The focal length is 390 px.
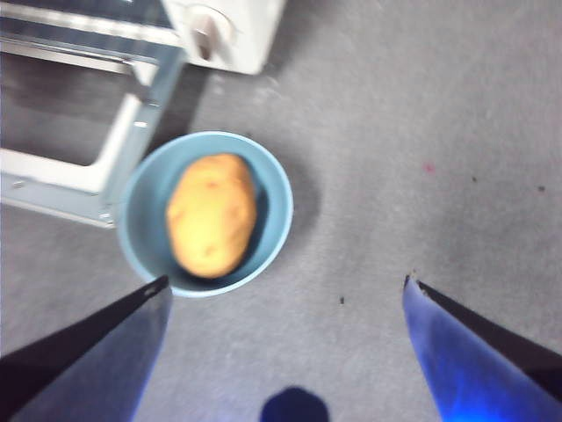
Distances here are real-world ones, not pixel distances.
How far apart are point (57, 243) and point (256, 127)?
197 millimetres

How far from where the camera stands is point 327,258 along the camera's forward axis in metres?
0.318

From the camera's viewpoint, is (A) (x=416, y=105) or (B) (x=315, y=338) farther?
(A) (x=416, y=105)

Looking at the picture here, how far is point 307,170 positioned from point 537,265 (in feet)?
0.637

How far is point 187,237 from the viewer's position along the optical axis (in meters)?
0.278

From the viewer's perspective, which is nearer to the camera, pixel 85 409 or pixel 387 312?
pixel 85 409

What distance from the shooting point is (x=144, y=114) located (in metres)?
0.330

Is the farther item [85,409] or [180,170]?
[180,170]

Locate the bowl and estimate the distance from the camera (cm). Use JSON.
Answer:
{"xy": [277, 206], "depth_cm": 30.5}

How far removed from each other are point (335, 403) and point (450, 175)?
7.96 inches

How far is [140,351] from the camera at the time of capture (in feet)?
0.342

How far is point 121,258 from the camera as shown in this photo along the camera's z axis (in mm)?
330

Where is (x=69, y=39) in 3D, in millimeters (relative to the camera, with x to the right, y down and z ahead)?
(-191, -150, 348)

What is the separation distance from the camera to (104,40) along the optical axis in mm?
348

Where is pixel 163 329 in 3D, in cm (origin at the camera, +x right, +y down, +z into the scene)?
(-3.8, 3.6, 12.0)

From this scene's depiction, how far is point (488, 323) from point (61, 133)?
1.275ft

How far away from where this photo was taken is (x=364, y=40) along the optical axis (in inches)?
15.10

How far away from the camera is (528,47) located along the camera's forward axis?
0.369 m
